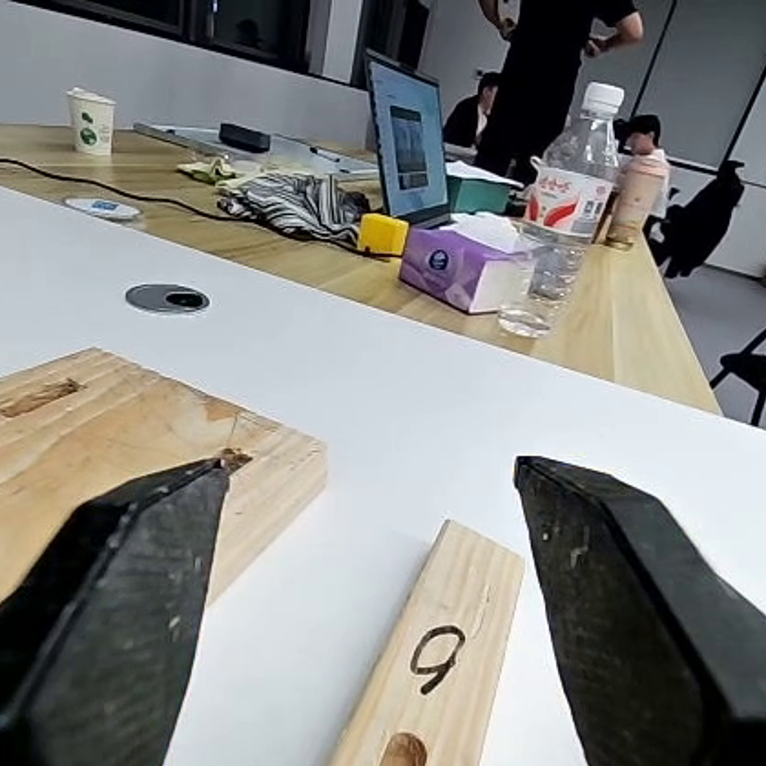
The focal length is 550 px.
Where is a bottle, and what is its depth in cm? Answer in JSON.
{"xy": [573, 186], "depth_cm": 50.4}
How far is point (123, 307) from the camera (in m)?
0.402
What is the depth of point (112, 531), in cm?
6.8
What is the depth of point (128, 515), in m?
0.070
